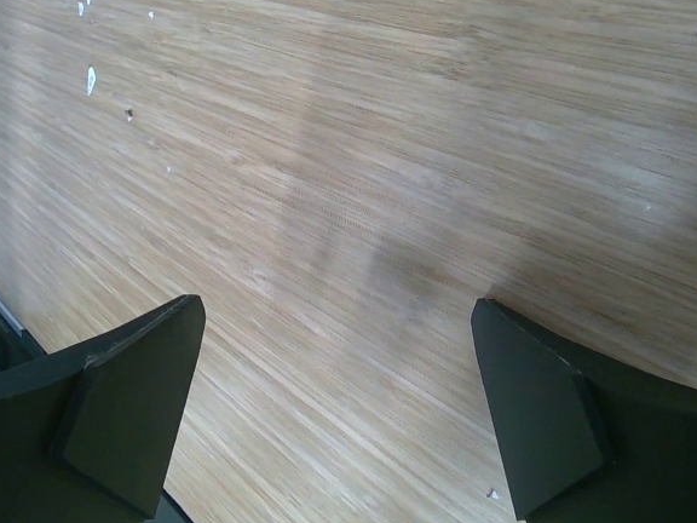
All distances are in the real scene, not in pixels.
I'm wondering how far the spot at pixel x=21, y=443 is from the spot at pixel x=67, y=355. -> My estimate is 3.0 centimeters.
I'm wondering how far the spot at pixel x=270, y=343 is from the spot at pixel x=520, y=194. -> My estimate is 12.8 centimeters.
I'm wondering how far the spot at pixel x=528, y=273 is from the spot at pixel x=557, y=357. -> My estimate is 5.0 centimeters.
